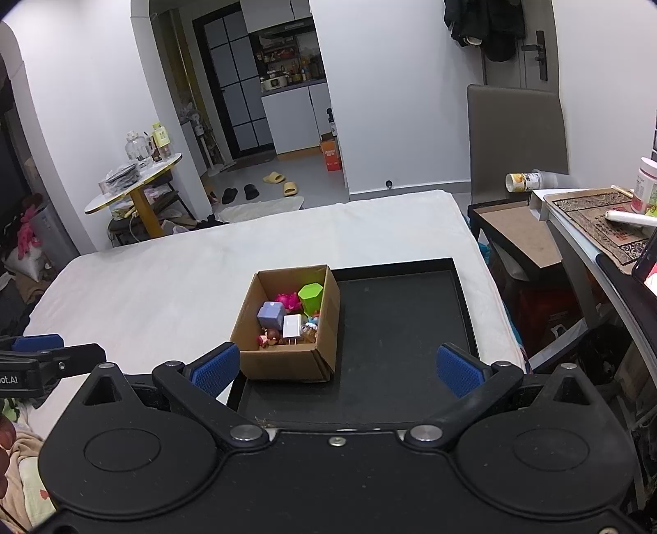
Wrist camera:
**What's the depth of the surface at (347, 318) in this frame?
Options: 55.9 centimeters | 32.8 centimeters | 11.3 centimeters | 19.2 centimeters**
55.9 centimeters

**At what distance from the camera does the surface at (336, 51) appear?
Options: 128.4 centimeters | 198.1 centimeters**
128.4 centimeters

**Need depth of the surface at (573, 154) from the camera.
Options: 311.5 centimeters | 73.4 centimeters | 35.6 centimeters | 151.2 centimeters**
73.4 centimeters

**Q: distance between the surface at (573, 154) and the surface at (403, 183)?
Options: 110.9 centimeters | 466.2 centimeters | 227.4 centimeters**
110.9 centimeters

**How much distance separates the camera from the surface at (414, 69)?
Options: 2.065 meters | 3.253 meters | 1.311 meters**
1.311 meters

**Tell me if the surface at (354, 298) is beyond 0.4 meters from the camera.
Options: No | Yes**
Yes

